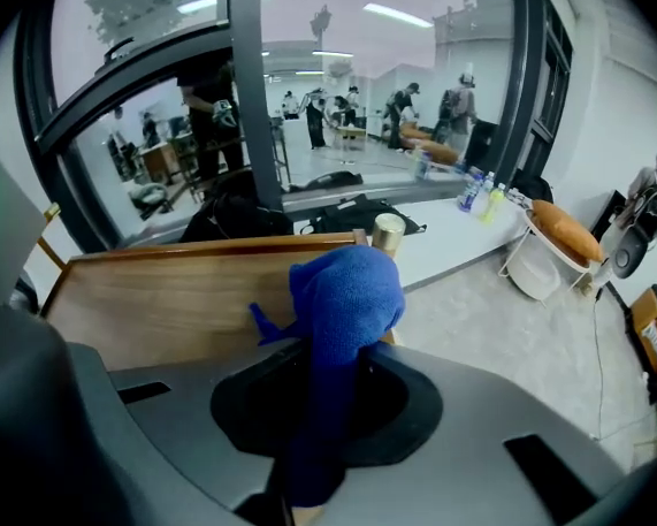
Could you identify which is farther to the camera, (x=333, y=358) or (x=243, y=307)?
(x=243, y=307)

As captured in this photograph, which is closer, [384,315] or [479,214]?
[384,315]

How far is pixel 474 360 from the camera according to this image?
2.099 ft

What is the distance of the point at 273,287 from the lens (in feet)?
0.494

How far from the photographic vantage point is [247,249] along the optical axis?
0.173 metres

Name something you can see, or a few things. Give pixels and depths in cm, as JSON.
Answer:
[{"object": "cloth", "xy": [343, 295], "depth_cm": 9.0}]

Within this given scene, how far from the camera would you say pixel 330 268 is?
0.332 ft

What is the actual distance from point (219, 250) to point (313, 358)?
157mm

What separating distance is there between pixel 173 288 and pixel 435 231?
2.688 feet

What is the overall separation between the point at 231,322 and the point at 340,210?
1.897 feet

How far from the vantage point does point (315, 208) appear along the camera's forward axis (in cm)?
68.6

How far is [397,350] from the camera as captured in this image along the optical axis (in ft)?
0.249

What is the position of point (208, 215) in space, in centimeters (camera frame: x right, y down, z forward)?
(-38.6, -14.8, 48.3)

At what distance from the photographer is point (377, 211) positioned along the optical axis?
2.069ft

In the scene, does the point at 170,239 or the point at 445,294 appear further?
the point at 445,294

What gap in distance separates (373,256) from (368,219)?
1.826ft

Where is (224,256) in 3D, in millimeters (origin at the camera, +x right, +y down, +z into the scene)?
(-114, -7, 175)

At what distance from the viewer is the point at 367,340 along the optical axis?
3.11 inches
